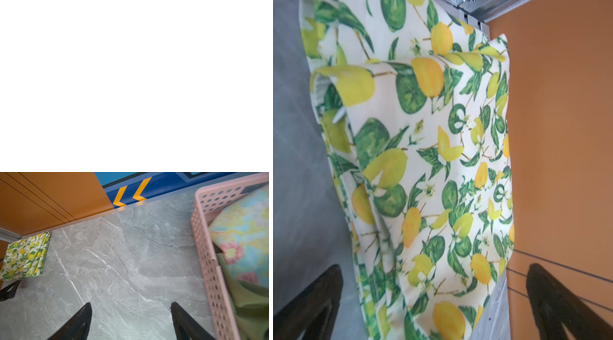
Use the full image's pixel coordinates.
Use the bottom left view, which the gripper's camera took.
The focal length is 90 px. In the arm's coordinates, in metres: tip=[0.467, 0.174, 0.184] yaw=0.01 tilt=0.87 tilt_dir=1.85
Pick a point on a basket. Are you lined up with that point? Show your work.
Basket: at (204, 253)
Spot straight below the gripper: (149, 297)
Error right in the image ≈ 0.126 m
Error up in the image ≈ 0.084 m
Image right, in the arm's axes = (cos(yaw), sin(yaw)) = (cos(0.01), sin(0.01)) = (1.000, 0.010)
Image up, in the arm's axes = (-sin(yaw), cos(yaw)) = (-0.010, 1.000)
Move = error right × image right + error up × image up = 0.126 × (1.000, 0.010) + 0.084 × (-0.010, 1.000) = (0.125, 0.085) m
Goal = tip + move = (0.467, 0.174) + (0.125, 0.085) = (0.592, 0.259) m
Distance to move = √(0.125² + 0.085²) = 0.151 m
Lined up (within 0.02 m)? 0.151 ≥ 0.02, so no
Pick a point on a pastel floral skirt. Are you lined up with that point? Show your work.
Pastel floral skirt: at (240, 230)
Spot straight below the gripper: (149, 297)
Error right in the image ≈ 0.189 m
Error up in the image ≈ 0.116 m
Image right, in the arm's axes = (cos(yaw), sin(yaw)) = (cos(0.01), sin(0.01)) = (1.000, 0.010)
Image up, in the arm's axes = (-sin(yaw), cos(yaw)) = (-0.010, 1.000)
Move = error right × image right + error up × image up = 0.189 × (1.000, 0.010) + 0.116 × (-0.010, 1.000) = (0.188, 0.118) m
Goal = tip + move = (0.467, 0.174) + (0.188, 0.118) = (0.655, 0.292) m
Distance to move = √(0.188² + 0.118²) = 0.222 m
Lined up (within 0.02 m)? 0.222 ≥ 0.02, so no
